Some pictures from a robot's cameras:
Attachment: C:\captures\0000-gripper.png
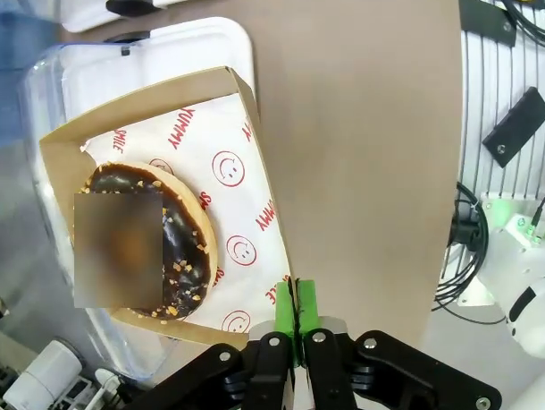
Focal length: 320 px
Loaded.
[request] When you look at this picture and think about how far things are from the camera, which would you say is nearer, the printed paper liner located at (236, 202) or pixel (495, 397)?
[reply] The closer one is pixel (495, 397).
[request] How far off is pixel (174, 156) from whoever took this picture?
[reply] The camera is 16.1 centimeters from pixel (174, 156).
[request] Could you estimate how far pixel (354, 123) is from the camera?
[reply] Looks like 36.9 centimeters.
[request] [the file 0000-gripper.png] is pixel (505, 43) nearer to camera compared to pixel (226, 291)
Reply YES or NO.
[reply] NO
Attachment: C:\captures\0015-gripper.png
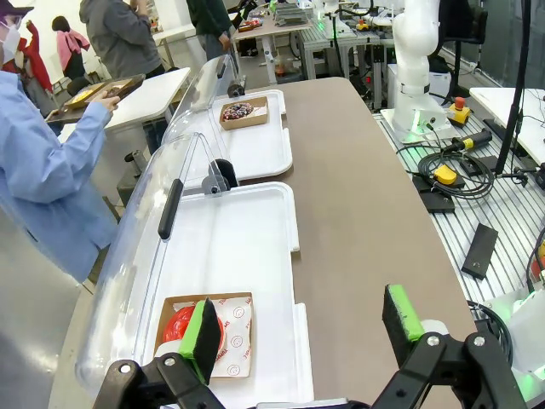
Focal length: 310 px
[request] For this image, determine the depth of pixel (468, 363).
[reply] It's about 8.6 centimeters away.
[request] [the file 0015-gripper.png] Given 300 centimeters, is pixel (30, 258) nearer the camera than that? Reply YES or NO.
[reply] YES
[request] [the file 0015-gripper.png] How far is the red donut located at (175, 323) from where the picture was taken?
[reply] 41.6 centimeters or so.
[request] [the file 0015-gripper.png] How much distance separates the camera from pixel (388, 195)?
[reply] 58.2 centimeters or so.
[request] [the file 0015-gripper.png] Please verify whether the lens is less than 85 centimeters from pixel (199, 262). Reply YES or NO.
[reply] YES
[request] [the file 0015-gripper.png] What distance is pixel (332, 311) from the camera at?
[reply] Roughly 43.2 centimeters from the viewpoint.
